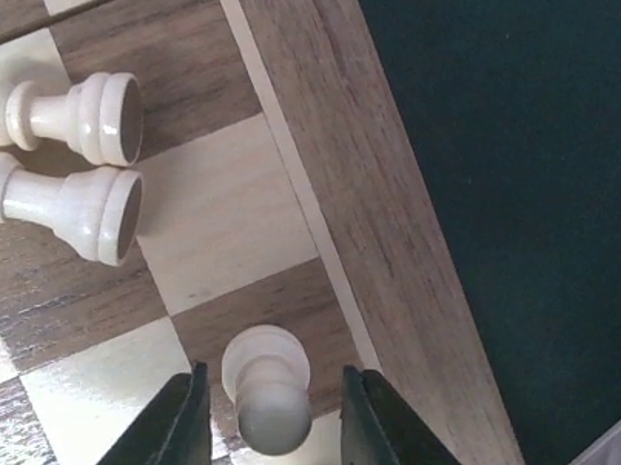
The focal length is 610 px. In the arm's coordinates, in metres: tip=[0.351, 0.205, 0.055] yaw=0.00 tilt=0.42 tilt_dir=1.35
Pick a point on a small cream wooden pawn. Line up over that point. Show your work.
Small cream wooden pawn: pixel (284, 425)
Going straight down, the gripper lands at: (276, 402)
Gap right in the image: about 0.000 m
Gap up in the image: about 0.002 m
Image right, in the arm's axes = (cos(yaw), sin(yaw)) = (cos(0.00), sin(0.00)) = (1.000, 0.000)
Image up, in the arm's axes = (-sin(yaw), cos(yaw)) = (0.000, 1.000)
Move = gap right * image right + gap up * image up = 0.000 * (1.000, 0.000) + 0.002 * (0.000, 1.000) = (0.000, 0.002) m
Target = tip + move = (0.351, 0.205) + (0.000, 0.002) = (0.351, 0.207) m
Length of the move = sqrt(0.000^2 + 0.002^2) = 0.002 m
Lined up already (within 0.02 m)? 0.002 < 0.02, so yes
